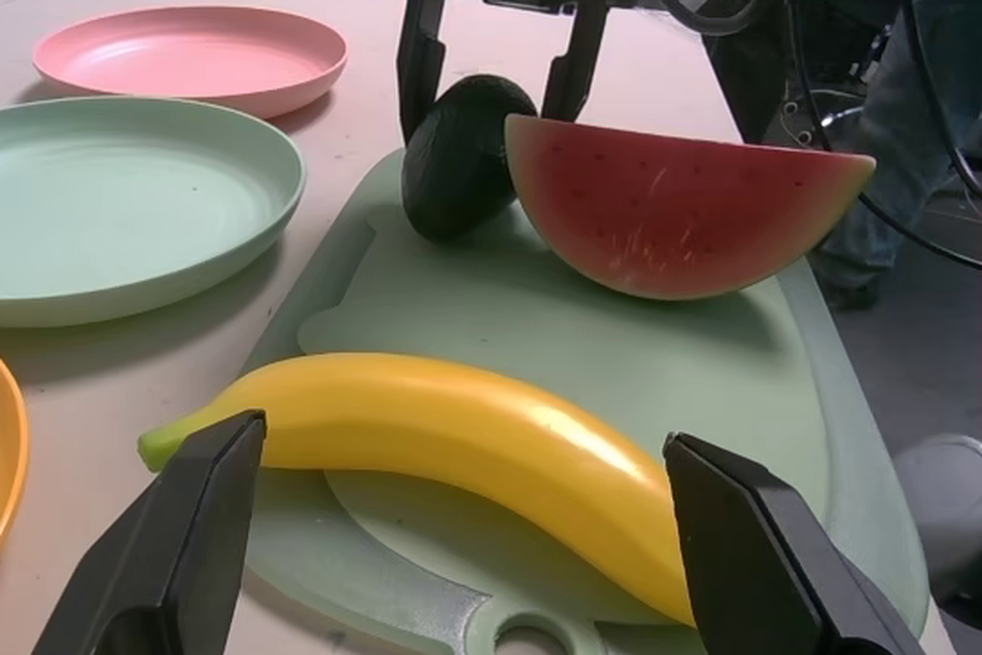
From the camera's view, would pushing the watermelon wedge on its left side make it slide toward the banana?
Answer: no
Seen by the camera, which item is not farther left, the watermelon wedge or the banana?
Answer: the watermelon wedge
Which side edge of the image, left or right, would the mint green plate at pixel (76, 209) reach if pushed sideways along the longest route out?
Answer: right
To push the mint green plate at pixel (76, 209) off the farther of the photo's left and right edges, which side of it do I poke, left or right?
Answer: left
